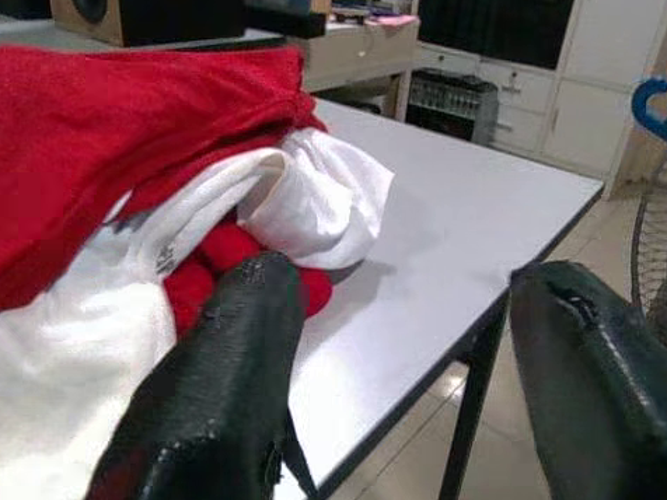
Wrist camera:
farther one between the point at (206, 331) and the point at (231, 62): the point at (231, 62)
the point at (140, 412) z-depth: 6.3 cm
camera-to-point at (70, 394) distance: 21.2 cm
Distance (the point at (70, 394), the point at (231, 62)): 22.0 cm
distance camera to the point at (175, 262): 28.6 cm
distance camera to the point at (6, 25): 97.5 cm
the point at (412, 338) camera depth: 30.9 cm
